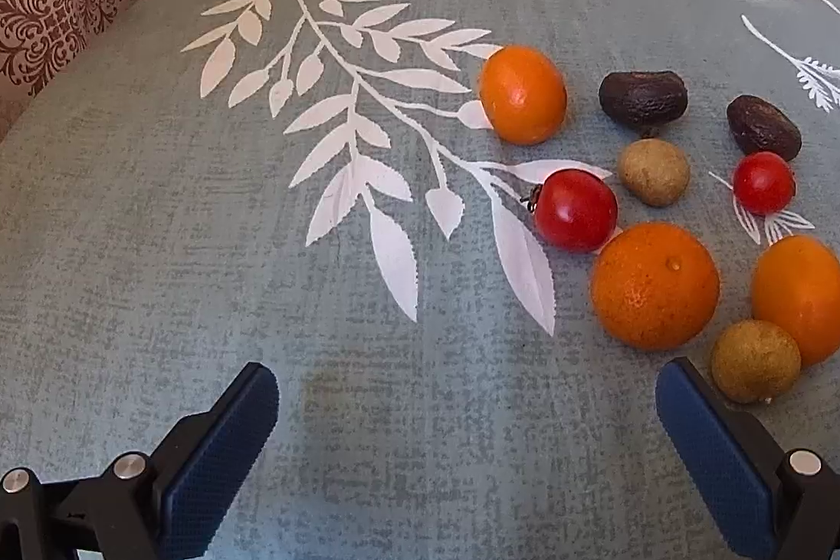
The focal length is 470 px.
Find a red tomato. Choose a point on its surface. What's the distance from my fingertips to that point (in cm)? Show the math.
Where the fingertips would meet: pixel (465, 353), depth ~ 13.1 cm
Red tomato: pixel (575, 206), depth ~ 15.0 cm
Forward = object depth - fingertip depth = 15.0 - 13.1 = 1.9 cm
Right of the fingertips ~ 3.6 cm
Down from the fingertips ~ -4.2 cm
Distance = sqrt(forward**2 + right**2 + down**2) = sqrt(1.9**2 + 3.6**2 + (-4.2)**2) = 5.8 cm
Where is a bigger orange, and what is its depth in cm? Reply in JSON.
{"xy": [801, 286], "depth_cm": 12.1}
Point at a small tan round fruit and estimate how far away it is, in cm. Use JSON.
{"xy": [754, 362], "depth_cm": 11.3}
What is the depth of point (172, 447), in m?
0.069
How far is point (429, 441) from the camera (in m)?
0.120
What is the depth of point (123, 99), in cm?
20.6
